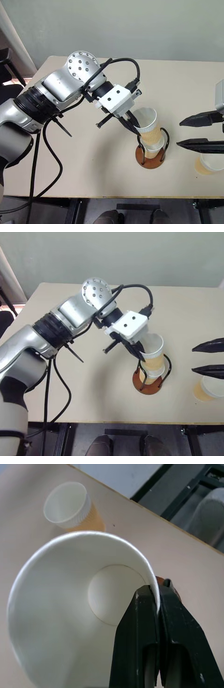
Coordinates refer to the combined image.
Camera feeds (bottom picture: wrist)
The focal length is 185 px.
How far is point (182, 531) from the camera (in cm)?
29.1
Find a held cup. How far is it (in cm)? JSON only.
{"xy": [75, 604], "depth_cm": 13.7}
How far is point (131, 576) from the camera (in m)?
0.136
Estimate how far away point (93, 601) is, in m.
0.148
